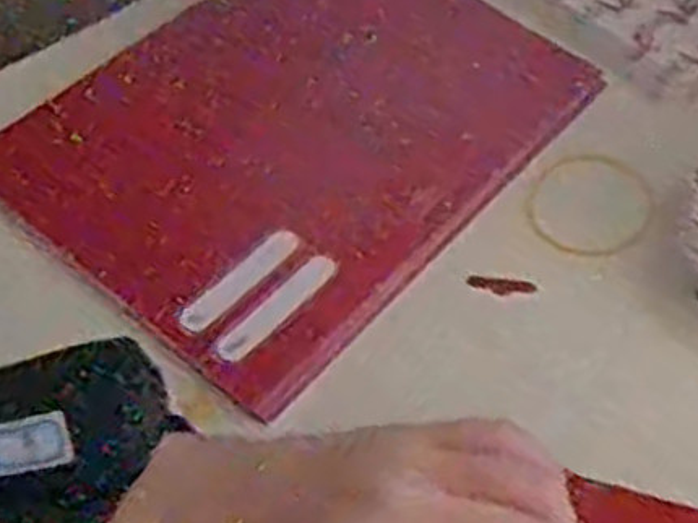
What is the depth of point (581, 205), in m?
0.509
